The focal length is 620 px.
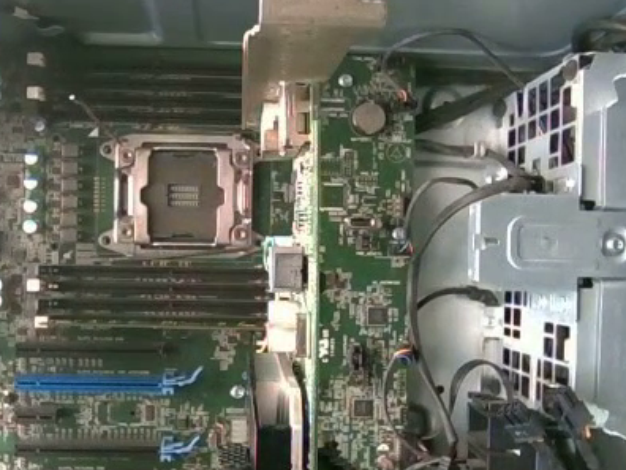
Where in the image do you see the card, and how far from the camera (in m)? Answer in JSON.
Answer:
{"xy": [358, 299], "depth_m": 0.394}

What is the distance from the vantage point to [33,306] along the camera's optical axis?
0.366 metres

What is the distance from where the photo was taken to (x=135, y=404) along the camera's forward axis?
0.372m

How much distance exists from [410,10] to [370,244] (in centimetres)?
13.6

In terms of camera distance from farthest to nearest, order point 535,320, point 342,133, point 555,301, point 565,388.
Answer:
1. point 342,133
2. point 535,320
3. point 555,301
4. point 565,388

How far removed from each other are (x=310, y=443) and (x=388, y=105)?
0.303m

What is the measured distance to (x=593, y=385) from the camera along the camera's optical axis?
1.069 feet

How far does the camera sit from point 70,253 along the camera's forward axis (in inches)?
14.60

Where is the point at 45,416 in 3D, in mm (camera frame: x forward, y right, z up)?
(362, -164, -111)

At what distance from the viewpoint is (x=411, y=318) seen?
15.38 inches

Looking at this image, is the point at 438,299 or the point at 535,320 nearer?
the point at 535,320

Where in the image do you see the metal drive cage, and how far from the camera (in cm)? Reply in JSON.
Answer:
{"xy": [603, 236], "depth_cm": 32.9}

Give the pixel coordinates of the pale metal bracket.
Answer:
(310, 32)

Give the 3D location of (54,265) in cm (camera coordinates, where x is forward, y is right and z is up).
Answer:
(36.8, -15.9, -1.8)

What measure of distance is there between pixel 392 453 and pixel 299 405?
0.926ft

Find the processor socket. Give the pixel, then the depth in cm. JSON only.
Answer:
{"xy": [171, 195], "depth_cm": 37.9}

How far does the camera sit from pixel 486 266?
32.1 cm

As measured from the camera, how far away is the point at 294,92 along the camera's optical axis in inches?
5.73

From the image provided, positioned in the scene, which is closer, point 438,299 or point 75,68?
point 75,68

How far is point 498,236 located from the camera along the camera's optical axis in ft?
1.058

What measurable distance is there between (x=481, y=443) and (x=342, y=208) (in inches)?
6.25
